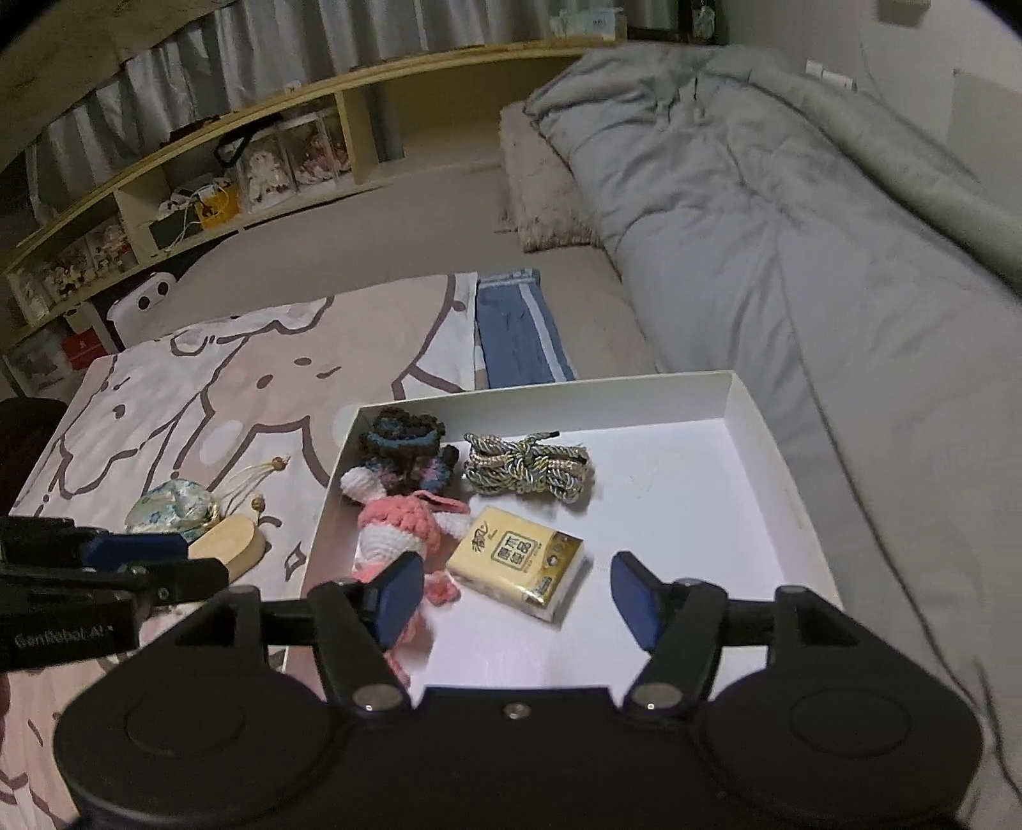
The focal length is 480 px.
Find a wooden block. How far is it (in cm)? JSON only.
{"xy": [230, 546], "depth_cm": 33.3}
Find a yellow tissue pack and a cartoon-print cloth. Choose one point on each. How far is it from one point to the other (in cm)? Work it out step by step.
Yellow tissue pack: at (518, 562), depth ≈ 29.0 cm
Cartoon-print cloth: at (211, 384), depth ≈ 51.7 cm
Offset in the image plane ≈ 42.5 cm
Depth offset = 51.7 − 29.0 = 22.7 cm
Straight-line distance = √(offset in the image plane² + depth offset²) = √(42.5² + 22.7²) = 48.2 cm
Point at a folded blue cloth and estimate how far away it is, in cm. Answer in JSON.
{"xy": [518, 332], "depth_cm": 50.7}
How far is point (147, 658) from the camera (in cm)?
5.2
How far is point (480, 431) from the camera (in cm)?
39.5
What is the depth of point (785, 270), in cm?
35.6
